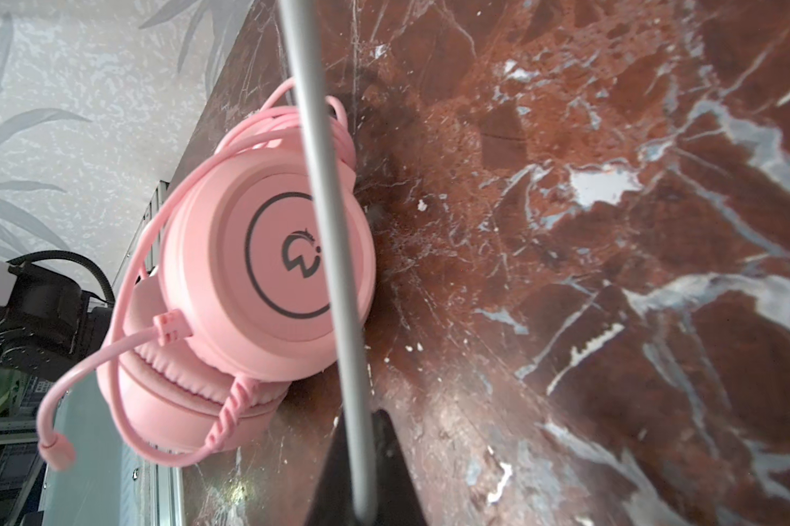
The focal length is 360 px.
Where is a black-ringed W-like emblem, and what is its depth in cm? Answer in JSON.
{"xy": [292, 262], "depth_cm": 15.6}
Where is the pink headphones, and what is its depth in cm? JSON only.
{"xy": [221, 328], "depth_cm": 13.2}
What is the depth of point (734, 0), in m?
0.11
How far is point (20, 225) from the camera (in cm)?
60.8
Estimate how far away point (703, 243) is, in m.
0.10
